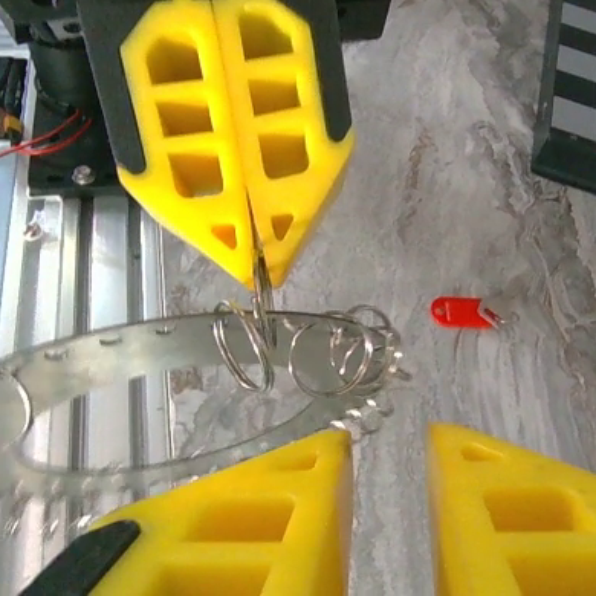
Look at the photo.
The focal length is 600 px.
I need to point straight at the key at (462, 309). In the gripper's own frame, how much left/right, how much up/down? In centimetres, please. right 5.3 cm, down 15.0 cm
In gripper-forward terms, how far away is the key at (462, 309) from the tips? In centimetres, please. approximately 27.5 cm
